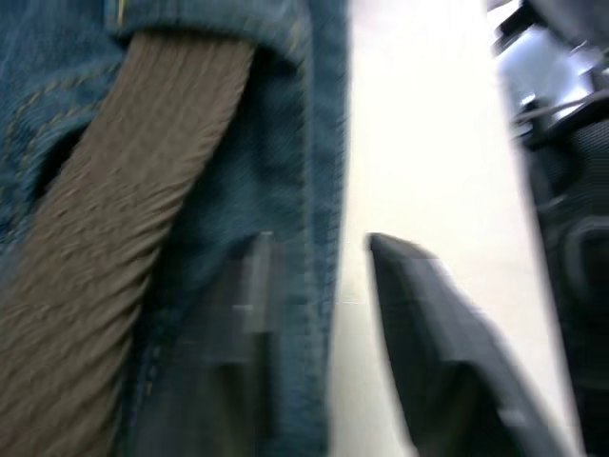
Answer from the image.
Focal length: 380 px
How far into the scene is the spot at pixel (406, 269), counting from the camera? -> The depth of the spot at pixel (406, 269) is 7.4 cm.
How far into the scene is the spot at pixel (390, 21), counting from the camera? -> The depth of the spot at pixel (390, 21) is 16.7 cm.
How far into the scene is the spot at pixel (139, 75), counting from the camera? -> The depth of the spot at pixel (139, 75) is 8.8 cm.
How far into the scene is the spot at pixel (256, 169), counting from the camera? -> The depth of the spot at pixel (256, 169) is 10.2 cm.
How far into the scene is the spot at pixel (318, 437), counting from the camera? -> The depth of the spot at pixel (318, 437) is 8.8 cm.
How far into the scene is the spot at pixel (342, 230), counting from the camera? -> The depth of the spot at pixel (342, 230) is 12.6 cm.
